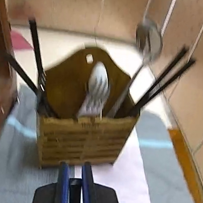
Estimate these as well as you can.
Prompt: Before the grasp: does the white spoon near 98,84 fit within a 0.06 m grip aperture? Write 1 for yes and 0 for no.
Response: 1

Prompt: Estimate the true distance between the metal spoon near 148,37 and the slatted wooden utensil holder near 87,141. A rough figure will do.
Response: 0.19 m

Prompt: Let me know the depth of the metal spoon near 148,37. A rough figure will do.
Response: 0.32 m

